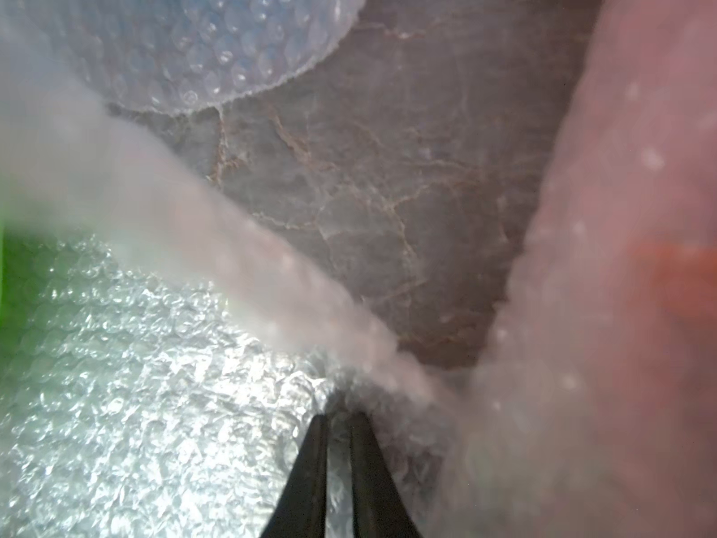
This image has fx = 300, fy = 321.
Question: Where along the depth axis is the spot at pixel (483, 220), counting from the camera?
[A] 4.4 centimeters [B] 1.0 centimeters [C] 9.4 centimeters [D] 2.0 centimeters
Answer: C

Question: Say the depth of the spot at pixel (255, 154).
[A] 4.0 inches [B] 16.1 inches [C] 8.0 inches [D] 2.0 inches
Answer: A

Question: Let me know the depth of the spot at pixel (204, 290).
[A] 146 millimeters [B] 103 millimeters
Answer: B

